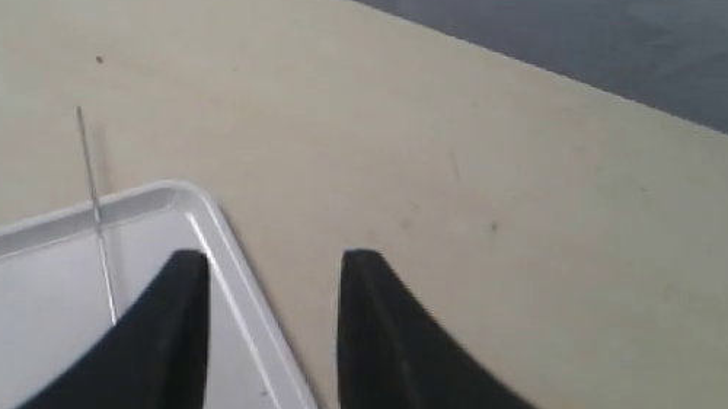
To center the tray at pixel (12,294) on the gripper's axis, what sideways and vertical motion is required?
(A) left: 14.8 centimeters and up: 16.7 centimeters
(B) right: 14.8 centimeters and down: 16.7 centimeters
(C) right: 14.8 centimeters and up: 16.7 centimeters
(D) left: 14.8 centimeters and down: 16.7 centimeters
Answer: D
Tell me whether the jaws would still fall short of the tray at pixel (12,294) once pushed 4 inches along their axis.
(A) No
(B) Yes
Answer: B
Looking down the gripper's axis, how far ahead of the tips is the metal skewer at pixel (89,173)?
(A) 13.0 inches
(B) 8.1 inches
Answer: A
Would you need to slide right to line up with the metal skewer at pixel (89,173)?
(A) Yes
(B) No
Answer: B
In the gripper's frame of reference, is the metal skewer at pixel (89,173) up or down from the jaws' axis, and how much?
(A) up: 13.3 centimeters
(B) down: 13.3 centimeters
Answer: B
